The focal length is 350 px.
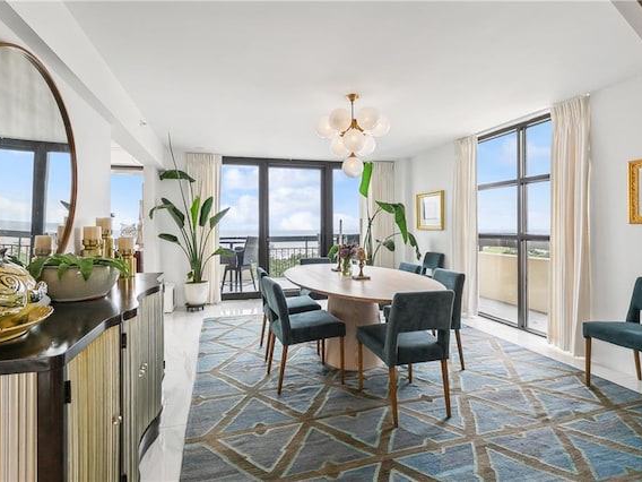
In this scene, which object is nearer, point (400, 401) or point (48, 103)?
point (48, 103)

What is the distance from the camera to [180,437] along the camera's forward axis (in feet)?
7.10

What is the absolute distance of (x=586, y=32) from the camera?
2.36 meters

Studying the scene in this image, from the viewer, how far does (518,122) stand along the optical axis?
4.38 m

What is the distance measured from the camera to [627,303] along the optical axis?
10.5ft

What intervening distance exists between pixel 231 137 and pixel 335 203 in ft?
8.29

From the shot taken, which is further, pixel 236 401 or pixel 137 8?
pixel 236 401

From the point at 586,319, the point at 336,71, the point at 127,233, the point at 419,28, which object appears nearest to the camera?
the point at 419,28

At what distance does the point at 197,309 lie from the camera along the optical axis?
5.43m

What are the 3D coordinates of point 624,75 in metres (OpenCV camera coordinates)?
(2.54, -1.39, 3.05)

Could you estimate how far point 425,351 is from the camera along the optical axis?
95.1 inches

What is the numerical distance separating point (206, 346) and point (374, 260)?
371 centimetres

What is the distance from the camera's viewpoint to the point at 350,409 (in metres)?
2.52

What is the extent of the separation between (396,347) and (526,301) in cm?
299

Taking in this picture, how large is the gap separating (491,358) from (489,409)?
110 cm

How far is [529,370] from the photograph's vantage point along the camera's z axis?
3221 mm

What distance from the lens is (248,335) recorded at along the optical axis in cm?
421

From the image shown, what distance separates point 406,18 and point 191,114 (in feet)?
8.56

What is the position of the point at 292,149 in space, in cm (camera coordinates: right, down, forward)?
(-47, -146, 566)

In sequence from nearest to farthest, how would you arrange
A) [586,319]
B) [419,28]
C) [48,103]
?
[48,103], [419,28], [586,319]

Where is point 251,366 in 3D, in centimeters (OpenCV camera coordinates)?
(-65, 117, 329)

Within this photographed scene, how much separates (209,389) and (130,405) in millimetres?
1258

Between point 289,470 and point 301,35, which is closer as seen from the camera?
point 289,470
